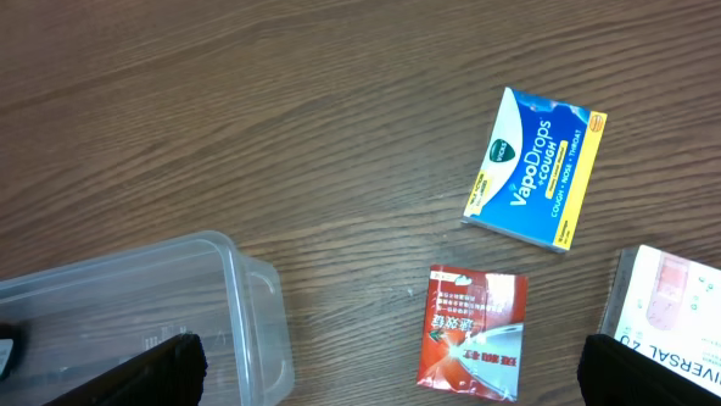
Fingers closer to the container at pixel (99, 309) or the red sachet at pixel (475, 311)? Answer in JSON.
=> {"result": "red sachet"}
